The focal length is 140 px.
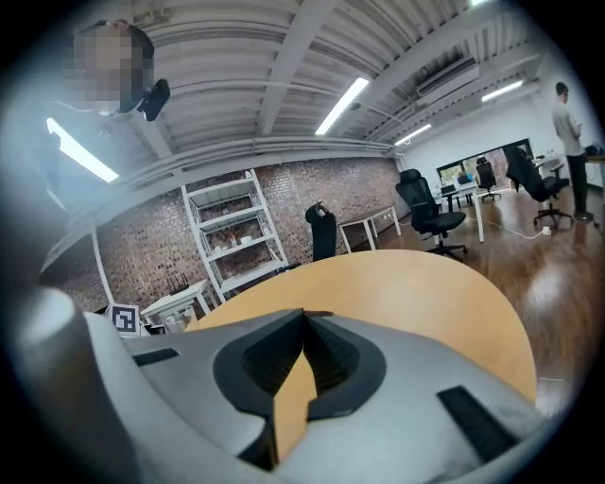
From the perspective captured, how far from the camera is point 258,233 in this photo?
7.862ft

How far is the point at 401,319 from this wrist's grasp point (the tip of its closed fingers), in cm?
24.3

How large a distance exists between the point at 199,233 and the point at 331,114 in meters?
2.61

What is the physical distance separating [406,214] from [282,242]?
4614 mm

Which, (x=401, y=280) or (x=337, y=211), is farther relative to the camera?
(x=337, y=211)

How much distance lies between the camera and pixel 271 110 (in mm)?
1557

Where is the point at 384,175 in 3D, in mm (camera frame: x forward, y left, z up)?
(4164, -2663, 2076)

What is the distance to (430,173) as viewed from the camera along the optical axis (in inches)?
138.73

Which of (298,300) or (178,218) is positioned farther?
(178,218)

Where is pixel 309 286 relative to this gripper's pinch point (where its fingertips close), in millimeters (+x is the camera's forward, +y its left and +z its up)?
(424, -29, -134)

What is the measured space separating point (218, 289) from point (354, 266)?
1.60 m

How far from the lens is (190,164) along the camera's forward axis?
5.775 ft

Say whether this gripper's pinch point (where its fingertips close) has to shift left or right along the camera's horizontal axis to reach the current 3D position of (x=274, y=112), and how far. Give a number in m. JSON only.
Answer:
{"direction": "left", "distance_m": 0.403}

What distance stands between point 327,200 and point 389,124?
9.285ft

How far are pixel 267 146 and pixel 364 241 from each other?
3008 millimetres

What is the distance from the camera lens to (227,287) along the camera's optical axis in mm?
1586

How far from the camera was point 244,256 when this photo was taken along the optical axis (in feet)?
7.45

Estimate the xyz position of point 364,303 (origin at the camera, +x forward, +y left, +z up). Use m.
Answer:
(0.314, -0.147, -0.160)

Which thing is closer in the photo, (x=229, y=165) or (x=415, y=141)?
(x=229, y=165)

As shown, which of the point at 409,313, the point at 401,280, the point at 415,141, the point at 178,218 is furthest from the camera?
the point at 415,141

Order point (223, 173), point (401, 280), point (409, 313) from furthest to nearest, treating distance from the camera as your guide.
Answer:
point (223, 173) > point (401, 280) > point (409, 313)

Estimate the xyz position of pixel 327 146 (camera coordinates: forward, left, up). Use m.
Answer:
(2.851, -0.529, 2.049)

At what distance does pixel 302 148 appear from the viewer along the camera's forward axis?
8.830 feet

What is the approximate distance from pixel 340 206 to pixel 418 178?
1.83 m

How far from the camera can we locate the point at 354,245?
3.29 metres

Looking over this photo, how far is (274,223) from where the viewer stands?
253.8cm

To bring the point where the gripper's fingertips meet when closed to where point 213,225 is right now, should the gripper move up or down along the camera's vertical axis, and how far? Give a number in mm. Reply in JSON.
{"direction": "up", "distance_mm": 222}
